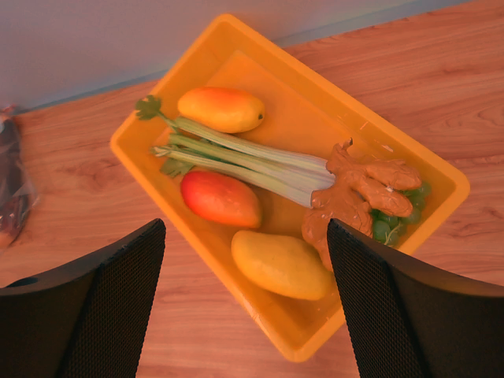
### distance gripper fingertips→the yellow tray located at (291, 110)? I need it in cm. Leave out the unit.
30.2

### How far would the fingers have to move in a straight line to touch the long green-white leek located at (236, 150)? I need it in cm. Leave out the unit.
26.0

